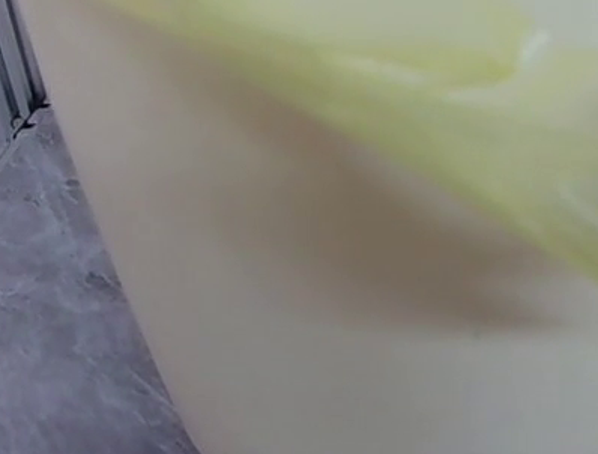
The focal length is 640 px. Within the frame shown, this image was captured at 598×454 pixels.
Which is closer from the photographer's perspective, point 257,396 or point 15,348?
point 257,396

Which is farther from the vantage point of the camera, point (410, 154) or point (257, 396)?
point (257, 396)

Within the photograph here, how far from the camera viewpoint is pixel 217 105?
0.299 feet

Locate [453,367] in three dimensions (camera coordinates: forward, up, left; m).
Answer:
(0.120, -0.027, -0.030)

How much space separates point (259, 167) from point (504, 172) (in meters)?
0.054

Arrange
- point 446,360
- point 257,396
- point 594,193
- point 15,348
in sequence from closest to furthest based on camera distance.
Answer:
point 594,193
point 446,360
point 257,396
point 15,348

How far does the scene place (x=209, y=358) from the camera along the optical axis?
0.139 metres

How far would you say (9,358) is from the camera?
0.248m

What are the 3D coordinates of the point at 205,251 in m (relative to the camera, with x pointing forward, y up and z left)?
(0.114, -0.004, 0.017)

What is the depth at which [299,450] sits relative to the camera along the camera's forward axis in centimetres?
15.6

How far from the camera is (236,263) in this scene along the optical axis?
0.372 feet

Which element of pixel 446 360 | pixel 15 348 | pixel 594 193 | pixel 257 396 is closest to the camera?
pixel 594 193

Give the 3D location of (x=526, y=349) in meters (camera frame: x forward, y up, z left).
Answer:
(0.113, -0.023, -0.043)

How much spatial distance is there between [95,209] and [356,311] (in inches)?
2.25

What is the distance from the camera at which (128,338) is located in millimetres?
255

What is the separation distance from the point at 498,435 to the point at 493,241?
0.209 feet

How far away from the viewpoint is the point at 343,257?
10.6 centimetres

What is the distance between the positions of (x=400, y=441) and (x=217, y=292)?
0.060 metres

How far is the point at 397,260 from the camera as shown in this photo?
0.104 m

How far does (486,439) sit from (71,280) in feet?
0.692

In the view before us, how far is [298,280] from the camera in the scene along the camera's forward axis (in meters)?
0.113

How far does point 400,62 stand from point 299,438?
0.122m

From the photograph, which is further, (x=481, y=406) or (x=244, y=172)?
(x=481, y=406)
